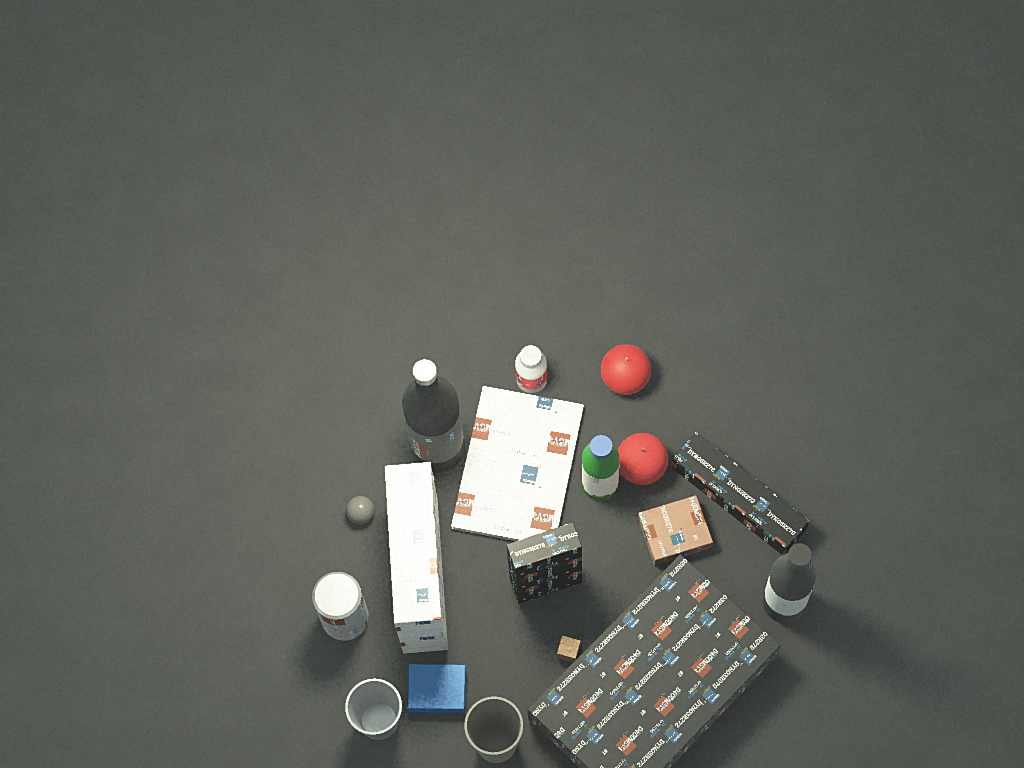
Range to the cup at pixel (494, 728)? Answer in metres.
3.00
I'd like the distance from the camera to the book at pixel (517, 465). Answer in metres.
3.13
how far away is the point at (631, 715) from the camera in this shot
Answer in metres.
2.95
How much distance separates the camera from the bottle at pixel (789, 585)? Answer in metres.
2.90
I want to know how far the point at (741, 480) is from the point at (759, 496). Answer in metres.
0.03
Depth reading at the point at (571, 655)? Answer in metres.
3.01
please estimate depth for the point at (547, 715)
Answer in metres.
2.95
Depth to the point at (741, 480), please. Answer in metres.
3.08
